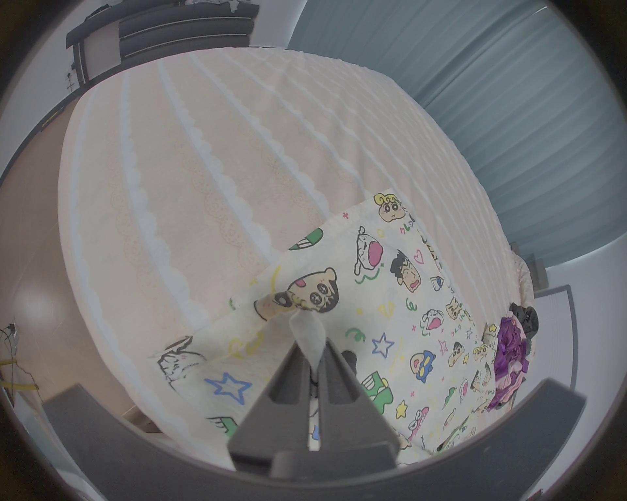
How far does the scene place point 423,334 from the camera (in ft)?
0.582

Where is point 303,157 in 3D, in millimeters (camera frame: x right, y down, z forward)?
(-11, -113, 191)

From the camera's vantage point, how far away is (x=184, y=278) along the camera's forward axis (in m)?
0.108

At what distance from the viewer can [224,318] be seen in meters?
0.109

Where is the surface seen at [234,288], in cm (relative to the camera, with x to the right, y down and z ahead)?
(-6.0, 3.0, 12.2)

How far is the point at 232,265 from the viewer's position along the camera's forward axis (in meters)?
0.127

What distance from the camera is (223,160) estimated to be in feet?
0.487

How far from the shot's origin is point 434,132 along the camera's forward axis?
0.559 m

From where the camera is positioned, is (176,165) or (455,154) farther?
(455,154)

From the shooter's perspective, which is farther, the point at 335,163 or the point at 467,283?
the point at 467,283

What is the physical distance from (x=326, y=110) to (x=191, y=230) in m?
0.297

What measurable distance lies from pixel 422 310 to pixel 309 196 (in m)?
0.198

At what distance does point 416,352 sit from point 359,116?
0.427 m

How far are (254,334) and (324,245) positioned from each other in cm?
9.7

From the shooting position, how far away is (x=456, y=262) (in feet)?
0.893

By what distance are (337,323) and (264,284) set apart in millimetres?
68

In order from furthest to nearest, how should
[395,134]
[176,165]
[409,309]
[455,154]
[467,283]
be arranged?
[455,154] → [395,134] → [467,283] → [409,309] → [176,165]

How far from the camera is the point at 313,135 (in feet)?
0.697

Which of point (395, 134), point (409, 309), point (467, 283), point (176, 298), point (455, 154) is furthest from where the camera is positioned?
point (455, 154)

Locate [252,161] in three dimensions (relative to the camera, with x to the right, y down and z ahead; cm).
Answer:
(-6.4, -9.4, 16.2)

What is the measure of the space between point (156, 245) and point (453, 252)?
0.440 meters

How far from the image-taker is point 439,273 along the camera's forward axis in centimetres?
22.8

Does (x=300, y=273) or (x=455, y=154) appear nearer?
(x=300, y=273)
